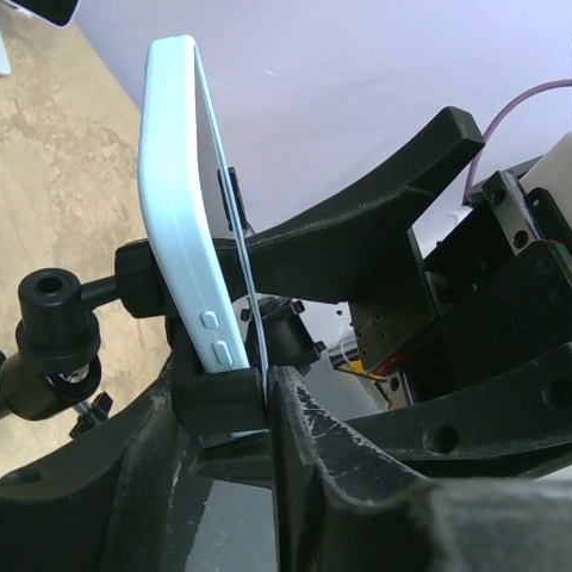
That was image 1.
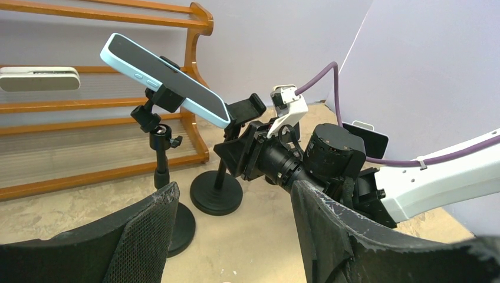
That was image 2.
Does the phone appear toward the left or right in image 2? left
